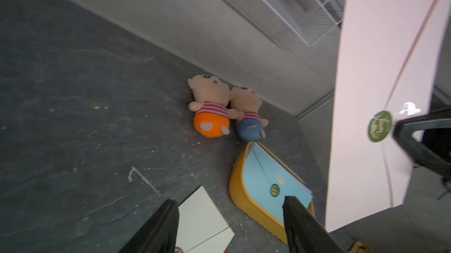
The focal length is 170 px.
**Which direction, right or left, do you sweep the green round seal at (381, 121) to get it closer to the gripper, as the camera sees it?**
left

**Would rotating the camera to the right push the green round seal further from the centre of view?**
no

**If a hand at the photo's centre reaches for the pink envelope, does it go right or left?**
right

